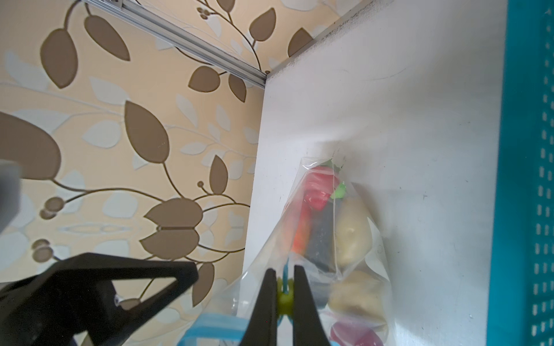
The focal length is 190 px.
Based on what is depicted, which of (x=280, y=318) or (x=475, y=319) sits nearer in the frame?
(x=280, y=318)

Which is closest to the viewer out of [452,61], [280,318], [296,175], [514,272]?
[280,318]

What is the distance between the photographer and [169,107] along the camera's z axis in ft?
1.707

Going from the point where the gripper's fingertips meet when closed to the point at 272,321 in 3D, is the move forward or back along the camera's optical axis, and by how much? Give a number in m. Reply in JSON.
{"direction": "back", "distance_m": 0.032}

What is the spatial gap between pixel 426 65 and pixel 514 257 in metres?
0.234

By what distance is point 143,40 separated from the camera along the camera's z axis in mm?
489

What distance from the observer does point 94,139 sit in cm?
43.0

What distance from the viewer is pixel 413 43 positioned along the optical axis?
27.2 cm

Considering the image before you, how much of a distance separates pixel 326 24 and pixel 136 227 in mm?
636

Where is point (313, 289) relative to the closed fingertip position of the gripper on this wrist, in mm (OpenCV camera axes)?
(35, 80, 128)

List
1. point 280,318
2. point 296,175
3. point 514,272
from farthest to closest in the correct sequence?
point 296,175 → point 514,272 → point 280,318

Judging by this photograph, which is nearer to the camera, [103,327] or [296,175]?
[103,327]

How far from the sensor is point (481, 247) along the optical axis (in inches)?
7.50

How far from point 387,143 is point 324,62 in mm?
231

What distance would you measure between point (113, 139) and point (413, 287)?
2.045 feet

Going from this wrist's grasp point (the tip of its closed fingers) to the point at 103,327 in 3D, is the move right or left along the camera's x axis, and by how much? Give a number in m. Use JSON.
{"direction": "left", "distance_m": 0.125}

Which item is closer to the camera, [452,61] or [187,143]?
[452,61]

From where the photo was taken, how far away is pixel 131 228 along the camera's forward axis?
1.531 feet

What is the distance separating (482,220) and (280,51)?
542 millimetres

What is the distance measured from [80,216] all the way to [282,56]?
610 millimetres

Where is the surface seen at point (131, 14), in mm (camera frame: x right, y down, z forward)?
(-359, -338, 456)

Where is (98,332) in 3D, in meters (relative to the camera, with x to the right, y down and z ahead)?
(-0.129, 0.107, 0.135)

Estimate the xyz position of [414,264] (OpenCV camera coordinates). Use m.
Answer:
(0.156, 0.109, 0.233)

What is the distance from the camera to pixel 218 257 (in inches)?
23.26

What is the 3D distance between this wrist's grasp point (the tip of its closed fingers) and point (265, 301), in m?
0.025

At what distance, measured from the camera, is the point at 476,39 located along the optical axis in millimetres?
218

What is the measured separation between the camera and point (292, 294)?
78 mm
